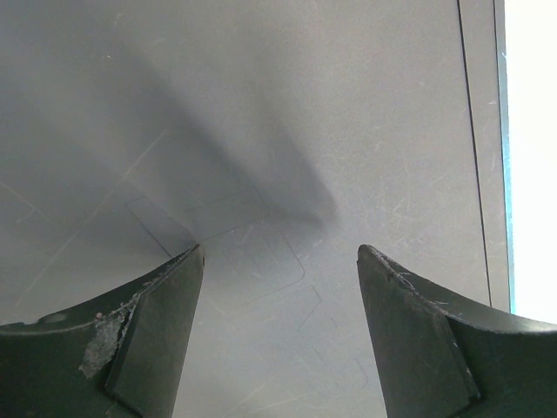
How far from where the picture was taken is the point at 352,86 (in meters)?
0.139

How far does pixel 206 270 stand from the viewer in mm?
162

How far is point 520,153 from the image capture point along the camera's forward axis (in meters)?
0.181

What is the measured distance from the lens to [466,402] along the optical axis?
0.219 ft

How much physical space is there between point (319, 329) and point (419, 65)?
152mm

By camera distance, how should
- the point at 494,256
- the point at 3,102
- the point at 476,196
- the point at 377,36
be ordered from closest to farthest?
the point at 3,102
the point at 377,36
the point at 476,196
the point at 494,256

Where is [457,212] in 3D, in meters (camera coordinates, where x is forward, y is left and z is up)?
(0.189, -0.098, -0.001)

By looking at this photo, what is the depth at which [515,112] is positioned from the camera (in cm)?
16.7

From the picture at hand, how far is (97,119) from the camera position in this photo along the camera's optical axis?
0.119 meters

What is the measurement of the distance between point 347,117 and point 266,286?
9.3 centimetres

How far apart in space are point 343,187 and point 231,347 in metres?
0.111

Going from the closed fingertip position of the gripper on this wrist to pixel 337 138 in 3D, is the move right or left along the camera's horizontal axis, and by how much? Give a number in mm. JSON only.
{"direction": "right", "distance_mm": 26}

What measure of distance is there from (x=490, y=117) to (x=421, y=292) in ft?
0.389

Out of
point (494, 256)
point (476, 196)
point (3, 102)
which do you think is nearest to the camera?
point (3, 102)

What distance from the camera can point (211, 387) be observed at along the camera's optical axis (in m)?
0.205

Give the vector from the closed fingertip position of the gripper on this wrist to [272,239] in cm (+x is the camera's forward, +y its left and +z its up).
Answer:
(1.5, 0.2, 0.4)

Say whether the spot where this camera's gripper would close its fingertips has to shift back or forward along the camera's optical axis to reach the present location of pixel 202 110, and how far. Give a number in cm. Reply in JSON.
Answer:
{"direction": "back", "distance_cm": 2.3}

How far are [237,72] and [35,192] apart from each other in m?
0.086

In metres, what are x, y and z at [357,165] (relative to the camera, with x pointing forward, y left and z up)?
(0.157, -0.035, 0.021)

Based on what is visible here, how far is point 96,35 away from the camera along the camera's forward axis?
0.351 ft

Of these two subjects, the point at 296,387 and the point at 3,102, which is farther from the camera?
the point at 296,387

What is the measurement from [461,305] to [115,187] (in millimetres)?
123

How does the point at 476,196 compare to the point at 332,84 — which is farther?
the point at 476,196

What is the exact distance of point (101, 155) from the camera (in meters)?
0.125

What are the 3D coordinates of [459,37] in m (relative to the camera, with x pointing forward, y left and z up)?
(0.141, -0.075, 0.073)

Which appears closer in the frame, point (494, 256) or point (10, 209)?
point (10, 209)

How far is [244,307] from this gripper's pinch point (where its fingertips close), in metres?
0.049
